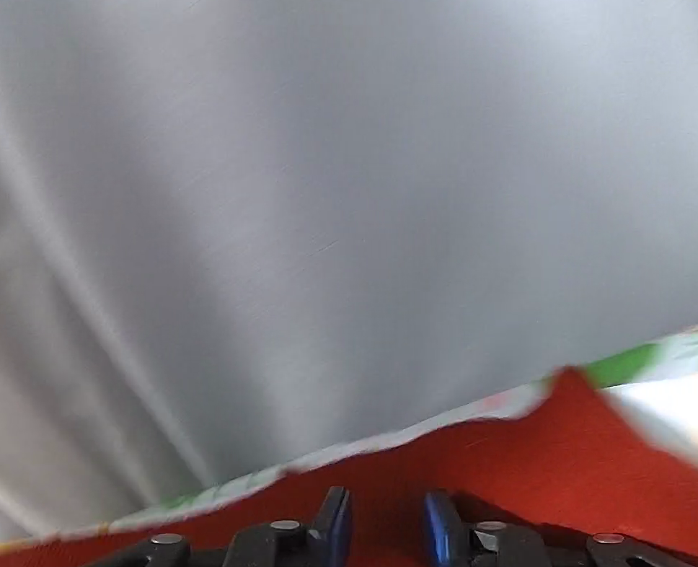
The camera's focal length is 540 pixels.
| depth of the spot at x=524, y=75 | 189 millimetres |
| estimated depth of the spot at x=504, y=213 | 218 millimetres |
| depth separation the spot at x=422, y=139 to the spot at x=184, y=414 | 69 millimetres |
| the spot at x=576, y=68 camera depth | 186 millimetres |
| additional distance the spot at x=465, y=203 beyond the spot at x=447, y=42 | 31 millimetres |
| estimated 3D distance, the spot at x=422, y=139 to the spot at x=447, y=42 | 40 millimetres |
